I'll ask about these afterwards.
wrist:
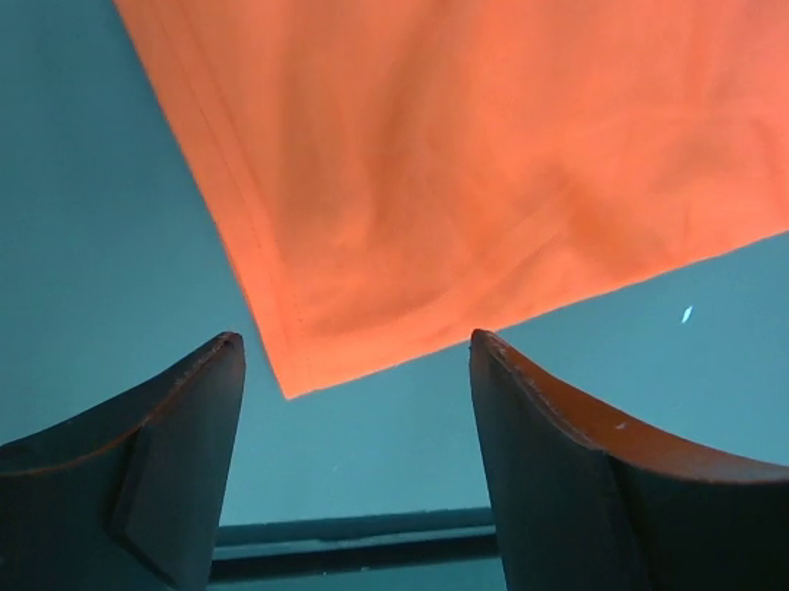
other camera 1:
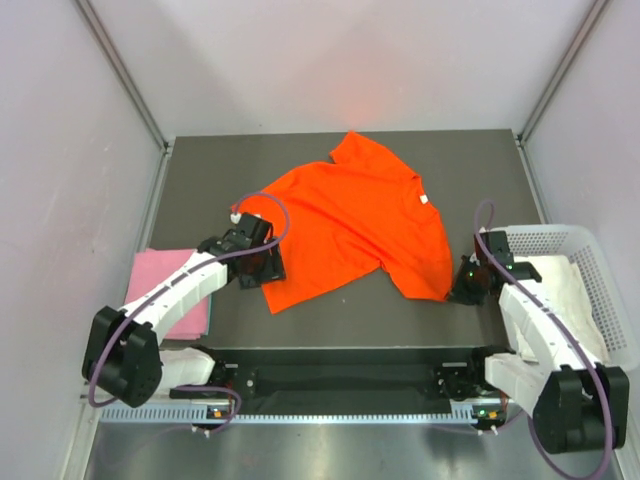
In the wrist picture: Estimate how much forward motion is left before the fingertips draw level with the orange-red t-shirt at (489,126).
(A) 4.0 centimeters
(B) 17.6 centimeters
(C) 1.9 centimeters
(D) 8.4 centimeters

(D)

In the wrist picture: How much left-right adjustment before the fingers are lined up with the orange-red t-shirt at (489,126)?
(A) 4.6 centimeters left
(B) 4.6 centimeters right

(B)

